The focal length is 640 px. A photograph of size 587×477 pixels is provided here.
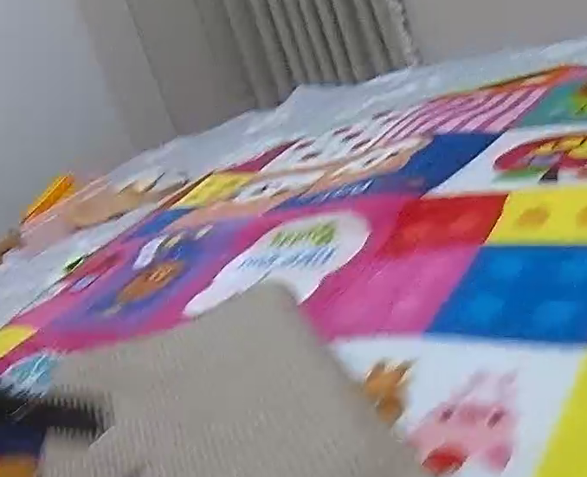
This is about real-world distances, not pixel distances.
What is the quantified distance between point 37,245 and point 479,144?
33.37 inches

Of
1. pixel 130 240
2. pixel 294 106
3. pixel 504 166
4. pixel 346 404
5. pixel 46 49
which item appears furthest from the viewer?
pixel 46 49

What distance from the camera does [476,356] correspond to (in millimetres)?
317

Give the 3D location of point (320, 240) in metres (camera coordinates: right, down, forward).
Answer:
(0.023, 0.002, 0.553)

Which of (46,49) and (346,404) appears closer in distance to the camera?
(346,404)

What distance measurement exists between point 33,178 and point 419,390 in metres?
1.665

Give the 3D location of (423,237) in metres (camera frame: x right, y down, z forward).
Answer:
(0.095, -0.001, 0.467)

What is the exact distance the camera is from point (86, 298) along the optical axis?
2.337 ft

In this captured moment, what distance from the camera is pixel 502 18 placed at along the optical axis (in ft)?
6.763

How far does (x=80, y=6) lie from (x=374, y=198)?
1.701 meters

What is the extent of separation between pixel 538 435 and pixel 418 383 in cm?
8.0

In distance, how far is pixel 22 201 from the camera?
1.703 meters

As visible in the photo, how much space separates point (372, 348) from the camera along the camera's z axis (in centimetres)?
36.5

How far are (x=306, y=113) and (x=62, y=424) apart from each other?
3.541ft

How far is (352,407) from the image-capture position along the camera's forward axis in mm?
271

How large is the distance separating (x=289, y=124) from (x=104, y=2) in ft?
3.696

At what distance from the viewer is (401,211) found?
1.726 ft

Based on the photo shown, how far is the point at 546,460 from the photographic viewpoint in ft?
0.761

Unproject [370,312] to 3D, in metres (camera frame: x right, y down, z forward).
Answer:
(0.048, 0.046, 0.404)

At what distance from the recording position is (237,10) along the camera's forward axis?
2.374m

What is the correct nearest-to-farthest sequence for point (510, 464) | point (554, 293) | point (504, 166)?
1. point (510, 464)
2. point (554, 293)
3. point (504, 166)

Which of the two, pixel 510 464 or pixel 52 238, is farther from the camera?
pixel 52 238
